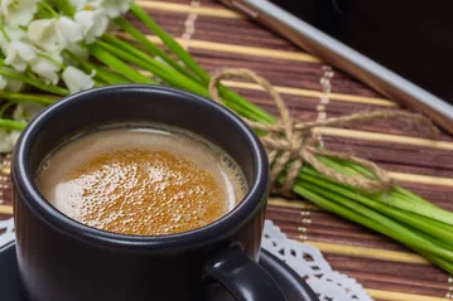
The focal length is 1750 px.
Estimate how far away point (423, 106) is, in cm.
58.9
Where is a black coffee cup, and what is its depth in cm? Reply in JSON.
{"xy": [147, 287], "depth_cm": 44.8}
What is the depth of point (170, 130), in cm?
49.4
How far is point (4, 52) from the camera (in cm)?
58.0
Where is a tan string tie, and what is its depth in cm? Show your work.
Pixel: (304, 142)
Endpoints: (208, 90), (393, 180)
Span in the image = √((393 - 208)² + (180 - 90)²) = 206 px
Real span ≈ 6.6 cm
Distance from the camera = focal length × real span / span in the image = 1750 × 6.6 / 206 = 56.1 cm
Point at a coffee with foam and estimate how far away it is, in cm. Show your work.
Pixel: (140, 180)
Endpoints: (37, 175), (246, 185)
Span in the image = √((246 - 37)² + (185 - 175)²) = 209 px
Real span ≈ 5.8 cm
Distance from the camera = focal length × real span / span in the image = 1750 × 5.8 / 209 = 48.6 cm
